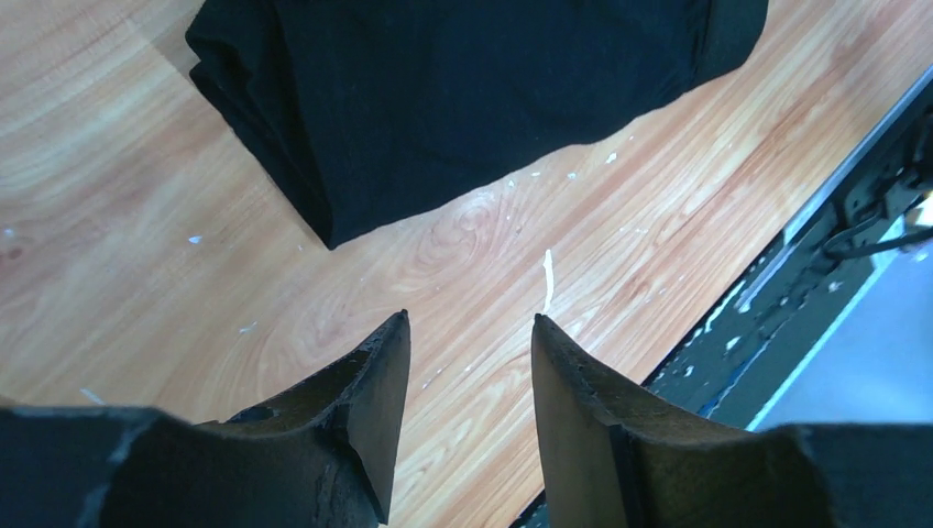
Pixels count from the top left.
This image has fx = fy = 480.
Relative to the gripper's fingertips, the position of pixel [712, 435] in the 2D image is lower.
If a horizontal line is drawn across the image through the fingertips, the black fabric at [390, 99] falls above it.
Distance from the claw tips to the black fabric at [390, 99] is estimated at 9 cm.
